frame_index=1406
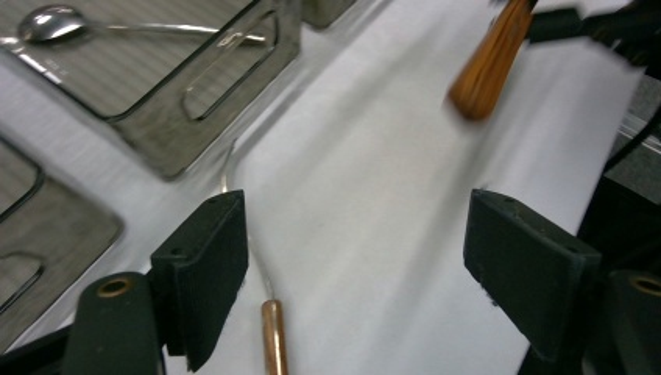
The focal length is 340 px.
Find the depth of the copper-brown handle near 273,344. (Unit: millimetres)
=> 185 millimeters
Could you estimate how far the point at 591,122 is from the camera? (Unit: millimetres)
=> 268 millimeters
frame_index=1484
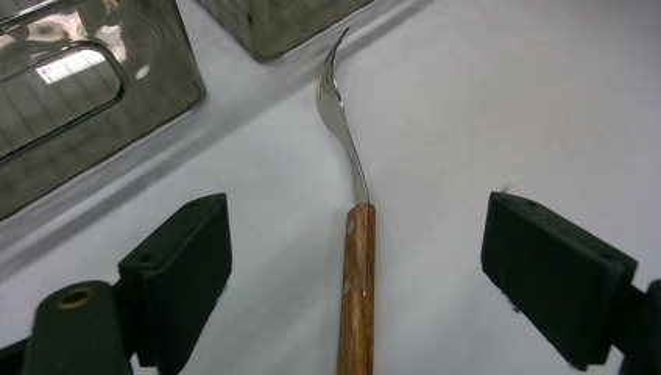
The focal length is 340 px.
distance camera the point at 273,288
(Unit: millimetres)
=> 149 millimeters
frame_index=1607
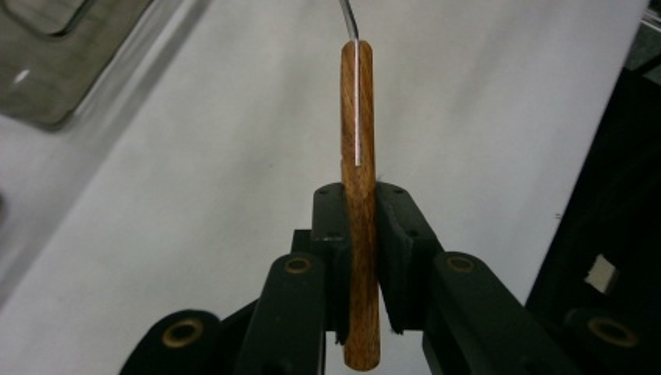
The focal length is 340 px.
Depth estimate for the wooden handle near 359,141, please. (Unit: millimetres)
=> 87 millimeters
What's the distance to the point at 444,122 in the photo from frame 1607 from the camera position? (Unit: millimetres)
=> 178 millimeters
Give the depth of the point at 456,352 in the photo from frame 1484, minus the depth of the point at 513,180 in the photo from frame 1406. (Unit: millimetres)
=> -99 millimeters
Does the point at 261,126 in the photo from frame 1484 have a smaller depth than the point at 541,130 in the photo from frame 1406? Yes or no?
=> yes
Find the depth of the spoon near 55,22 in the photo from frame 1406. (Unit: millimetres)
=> 258 millimeters
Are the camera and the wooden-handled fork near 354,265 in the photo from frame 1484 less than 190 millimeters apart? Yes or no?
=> yes
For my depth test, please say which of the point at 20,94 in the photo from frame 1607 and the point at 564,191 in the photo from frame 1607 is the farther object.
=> the point at 564,191 in the photo from frame 1607
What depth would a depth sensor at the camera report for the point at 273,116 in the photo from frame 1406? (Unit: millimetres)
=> 250 millimeters
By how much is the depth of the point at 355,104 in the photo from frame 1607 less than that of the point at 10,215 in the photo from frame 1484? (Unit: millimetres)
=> 59 millimeters
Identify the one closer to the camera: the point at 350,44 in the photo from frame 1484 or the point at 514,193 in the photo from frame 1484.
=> the point at 514,193 in the photo from frame 1484
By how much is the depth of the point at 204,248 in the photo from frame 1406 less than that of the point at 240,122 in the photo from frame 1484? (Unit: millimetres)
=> 109 millimeters
